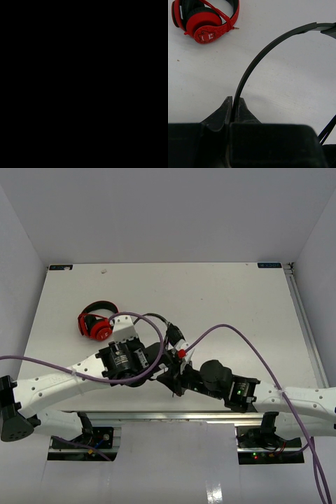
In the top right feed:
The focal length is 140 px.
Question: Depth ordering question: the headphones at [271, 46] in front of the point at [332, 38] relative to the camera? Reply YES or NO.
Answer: YES

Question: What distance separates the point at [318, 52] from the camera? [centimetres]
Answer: Around 39.4 cm

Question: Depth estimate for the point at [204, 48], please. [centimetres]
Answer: Around 36.9 cm

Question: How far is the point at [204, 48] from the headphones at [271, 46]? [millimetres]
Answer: Around 302 mm

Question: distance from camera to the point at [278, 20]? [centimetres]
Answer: Around 40.6 cm

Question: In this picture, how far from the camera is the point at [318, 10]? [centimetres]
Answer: Around 42.4 cm

